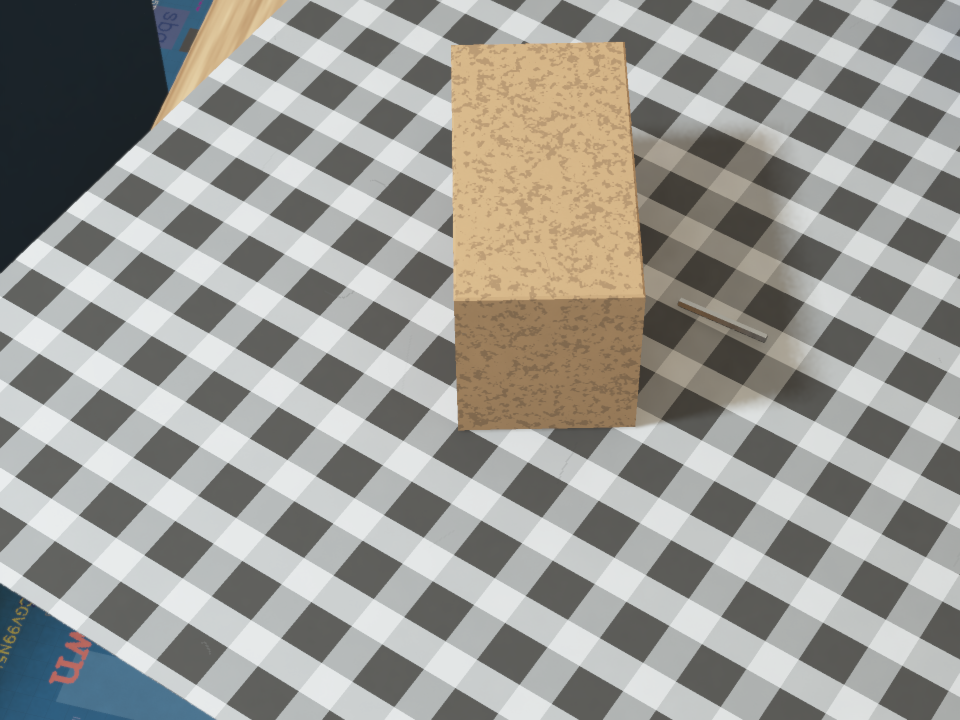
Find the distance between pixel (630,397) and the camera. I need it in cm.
That's 74.4 centimeters.

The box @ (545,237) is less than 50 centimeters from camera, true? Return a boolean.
false

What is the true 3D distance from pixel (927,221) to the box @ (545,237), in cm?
They're about 18.2 centimeters apart.

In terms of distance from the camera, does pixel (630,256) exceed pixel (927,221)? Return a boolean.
false

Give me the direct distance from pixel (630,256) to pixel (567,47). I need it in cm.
Just about 10.2 centimeters.

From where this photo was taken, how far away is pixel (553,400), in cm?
74.5 centimeters.

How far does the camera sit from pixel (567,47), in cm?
77.1 centimeters, roughly.

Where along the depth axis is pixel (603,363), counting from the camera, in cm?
That's 72.8 centimeters.

